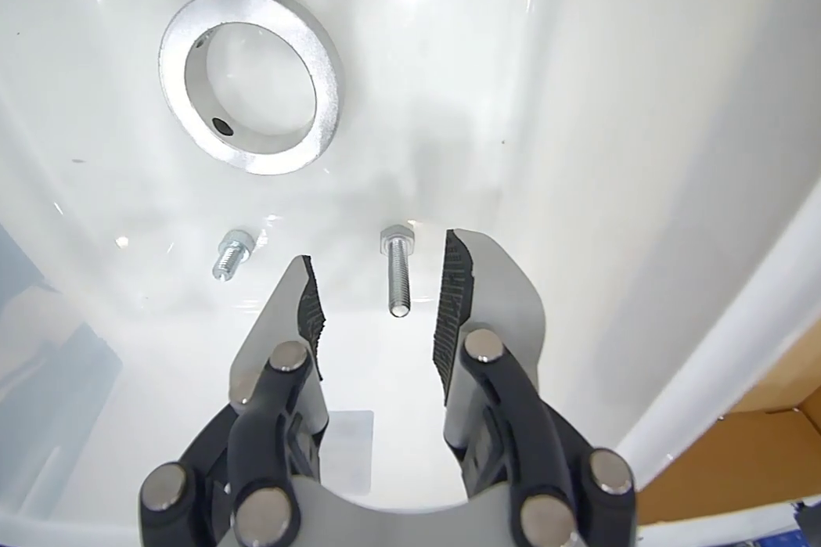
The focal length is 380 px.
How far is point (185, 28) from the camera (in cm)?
9.8
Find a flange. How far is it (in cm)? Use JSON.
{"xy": [190, 96], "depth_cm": 11.0}
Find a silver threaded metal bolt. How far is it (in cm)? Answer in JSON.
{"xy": [235, 245], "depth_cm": 15.3}
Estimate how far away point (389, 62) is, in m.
0.115
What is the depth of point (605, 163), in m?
0.140
